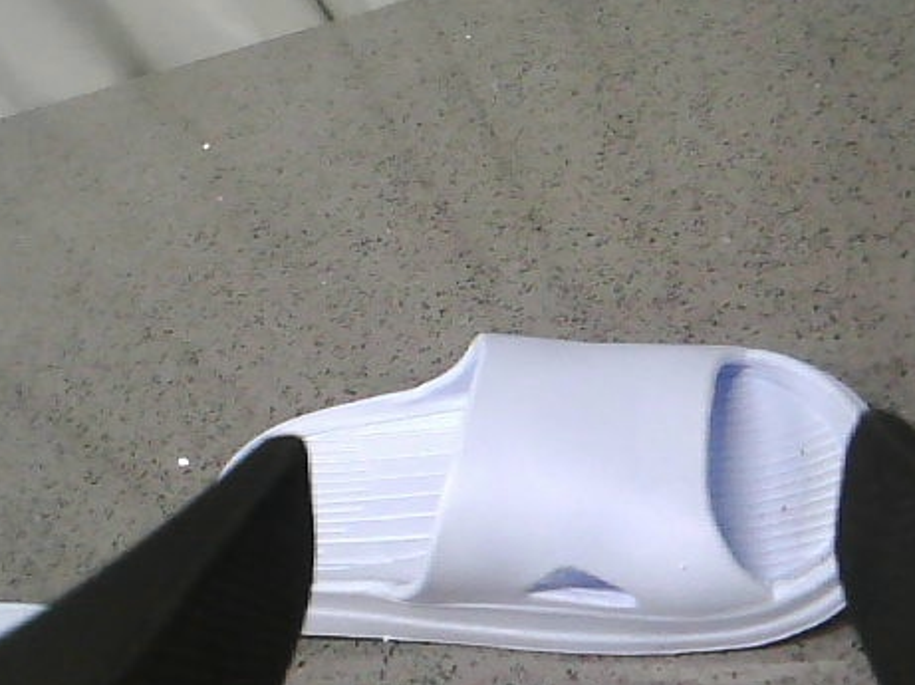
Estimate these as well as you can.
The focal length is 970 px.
[request] How far are the tips of the gripper jaws from the slipper at (560,497)?
a) 16.1 cm
b) 33.3 cm
c) 23.2 cm
[reply] a
